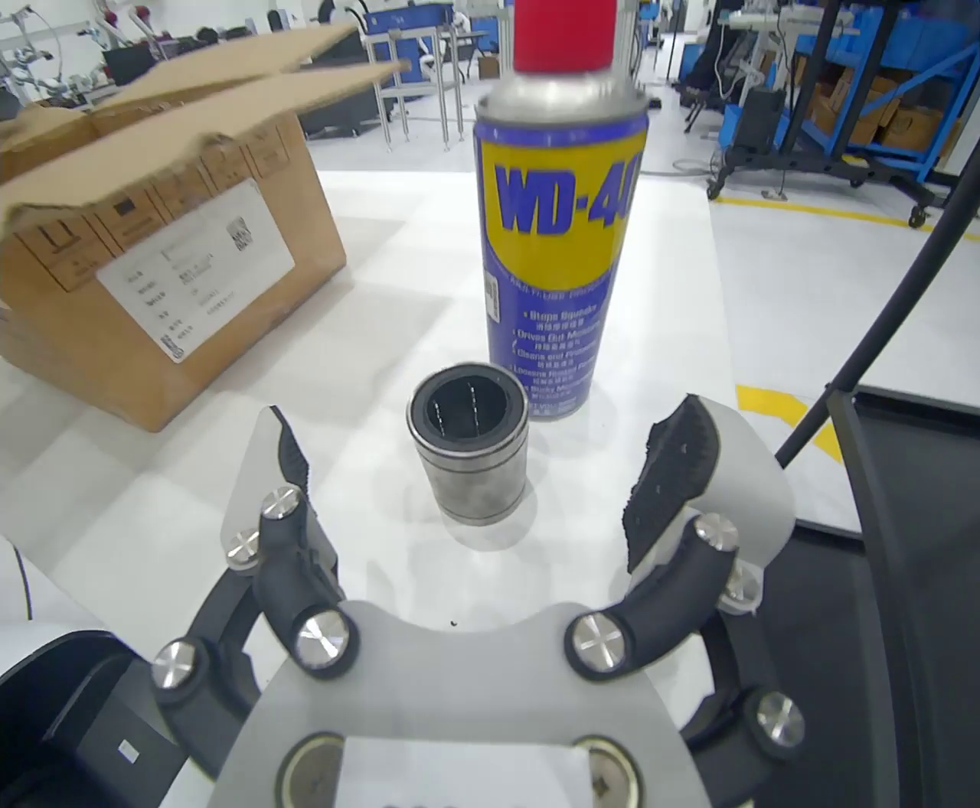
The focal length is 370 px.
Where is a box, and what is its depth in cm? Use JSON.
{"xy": [155, 248], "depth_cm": 22.1}
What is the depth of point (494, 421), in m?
0.18
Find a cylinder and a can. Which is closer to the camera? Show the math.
Cylinder: pixel (468, 413), depth ≈ 18.4 cm
Can: pixel (560, 144), depth ≈ 11.7 cm
Compare the depths: 11.7 < 18.4
Closer to the camera: can
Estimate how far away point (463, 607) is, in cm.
16.7
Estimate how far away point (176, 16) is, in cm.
370.5
